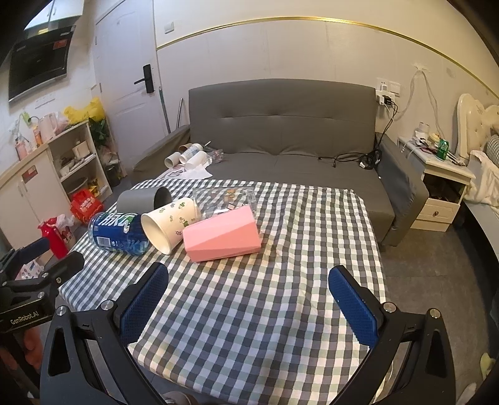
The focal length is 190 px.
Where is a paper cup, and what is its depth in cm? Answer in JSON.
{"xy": [163, 225], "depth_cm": 24.9}
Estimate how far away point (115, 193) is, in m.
1.59
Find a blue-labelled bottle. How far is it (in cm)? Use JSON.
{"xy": [115, 232], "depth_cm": 24.1}
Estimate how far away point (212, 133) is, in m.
1.15
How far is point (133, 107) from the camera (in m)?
1.33
